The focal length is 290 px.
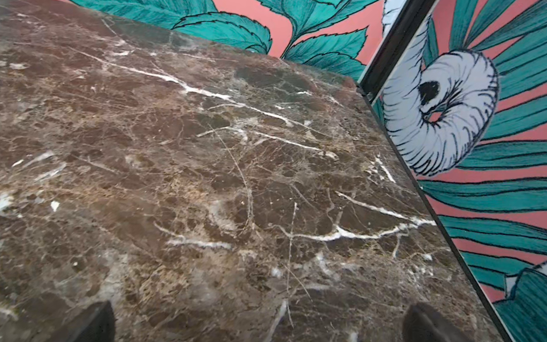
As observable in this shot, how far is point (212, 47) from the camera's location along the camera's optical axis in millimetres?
434

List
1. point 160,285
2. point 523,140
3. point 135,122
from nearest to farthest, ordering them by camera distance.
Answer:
1. point 160,285
2. point 135,122
3. point 523,140

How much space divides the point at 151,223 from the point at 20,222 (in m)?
0.083

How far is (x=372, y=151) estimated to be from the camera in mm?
387

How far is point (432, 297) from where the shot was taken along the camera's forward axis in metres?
0.265

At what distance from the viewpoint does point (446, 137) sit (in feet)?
1.379

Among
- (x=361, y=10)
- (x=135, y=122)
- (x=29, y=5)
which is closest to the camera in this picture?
(x=135, y=122)

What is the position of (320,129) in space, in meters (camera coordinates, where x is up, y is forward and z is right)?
(0.051, 0.380, 0.060)

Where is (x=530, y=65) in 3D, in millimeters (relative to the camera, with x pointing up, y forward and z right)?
(110, 331, 282)

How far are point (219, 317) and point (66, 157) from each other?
0.171 m

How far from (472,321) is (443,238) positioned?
78 millimetres

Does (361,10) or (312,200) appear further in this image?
(361,10)

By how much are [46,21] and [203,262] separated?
35.6 centimetres

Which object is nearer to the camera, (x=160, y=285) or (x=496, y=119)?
(x=160, y=285)

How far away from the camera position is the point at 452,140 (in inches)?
16.16

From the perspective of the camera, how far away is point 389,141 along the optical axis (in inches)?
17.47

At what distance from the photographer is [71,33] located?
0.340 meters

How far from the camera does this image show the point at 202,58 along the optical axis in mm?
402

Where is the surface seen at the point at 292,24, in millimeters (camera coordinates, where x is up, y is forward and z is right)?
(238, 493, 31)

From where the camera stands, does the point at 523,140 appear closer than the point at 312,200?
No

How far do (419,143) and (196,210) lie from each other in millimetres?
374

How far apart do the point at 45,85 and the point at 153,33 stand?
7.06 inches

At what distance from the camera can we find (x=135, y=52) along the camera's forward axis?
14.12 inches
